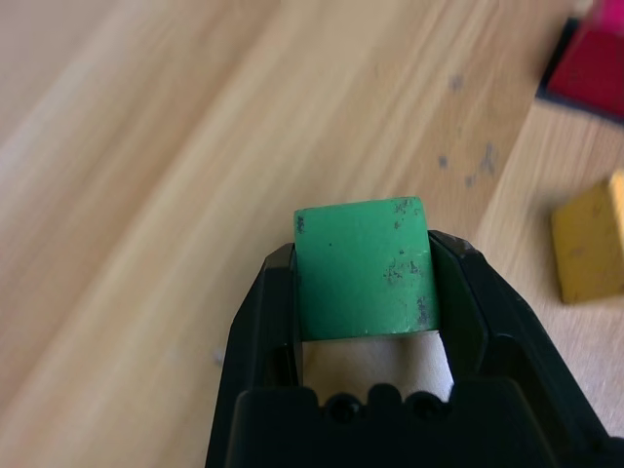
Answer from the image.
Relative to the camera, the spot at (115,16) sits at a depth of 22.2 cm.
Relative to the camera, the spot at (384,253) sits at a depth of 11.7 cm.
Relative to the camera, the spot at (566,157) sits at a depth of 16.9 cm.
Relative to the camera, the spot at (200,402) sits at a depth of 15.2 cm.
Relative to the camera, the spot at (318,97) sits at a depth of 19.3 cm.
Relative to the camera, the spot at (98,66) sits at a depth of 21.2 cm.
